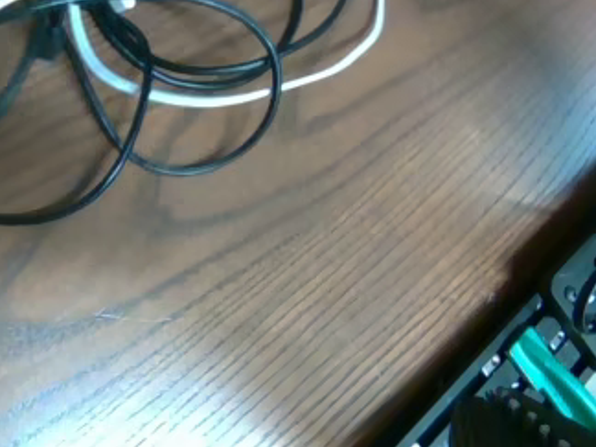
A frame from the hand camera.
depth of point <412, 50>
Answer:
392 millimetres
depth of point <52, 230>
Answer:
273 millimetres
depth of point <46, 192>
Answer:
274 millimetres
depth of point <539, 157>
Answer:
424 millimetres
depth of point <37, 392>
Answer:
258 millimetres
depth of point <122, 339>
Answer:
280 millimetres
